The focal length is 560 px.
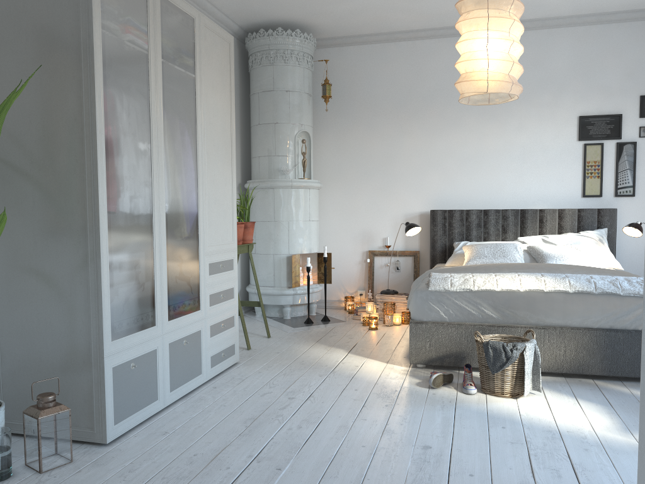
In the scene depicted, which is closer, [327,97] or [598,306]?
[598,306]

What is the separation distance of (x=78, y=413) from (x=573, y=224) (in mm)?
4475

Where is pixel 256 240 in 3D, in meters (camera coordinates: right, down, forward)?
(-0.65, -0.12, 5.43)

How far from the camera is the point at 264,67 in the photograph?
5.30m

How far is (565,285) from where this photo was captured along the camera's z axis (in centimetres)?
340

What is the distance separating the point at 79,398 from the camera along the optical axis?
2.47m

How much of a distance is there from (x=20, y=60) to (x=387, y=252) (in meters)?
3.99

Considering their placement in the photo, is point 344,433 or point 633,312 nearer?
point 344,433

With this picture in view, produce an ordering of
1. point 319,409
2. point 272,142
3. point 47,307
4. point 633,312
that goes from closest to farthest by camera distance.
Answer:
point 47,307 < point 319,409 < point 633,312 < point 272,142

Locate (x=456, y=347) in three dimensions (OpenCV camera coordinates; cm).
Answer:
(85, 60, 354)

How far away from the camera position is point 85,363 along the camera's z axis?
2446mm

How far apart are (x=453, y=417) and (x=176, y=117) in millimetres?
2663

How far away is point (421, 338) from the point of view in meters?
3.60

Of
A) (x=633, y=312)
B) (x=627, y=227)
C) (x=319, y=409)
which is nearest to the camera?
(x=319, y=409)

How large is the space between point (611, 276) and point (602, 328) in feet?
1.45

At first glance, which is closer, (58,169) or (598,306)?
(58,169)

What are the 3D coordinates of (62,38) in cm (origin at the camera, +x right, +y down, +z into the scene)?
(-110, -91, 237)

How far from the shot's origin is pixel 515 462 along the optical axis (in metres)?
2.27

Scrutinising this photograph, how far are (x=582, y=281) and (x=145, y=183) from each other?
2.72 metres

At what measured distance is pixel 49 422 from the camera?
2.21 metres

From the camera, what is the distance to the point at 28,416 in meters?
2.23

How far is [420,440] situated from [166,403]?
1320mm

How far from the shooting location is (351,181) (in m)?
5.88
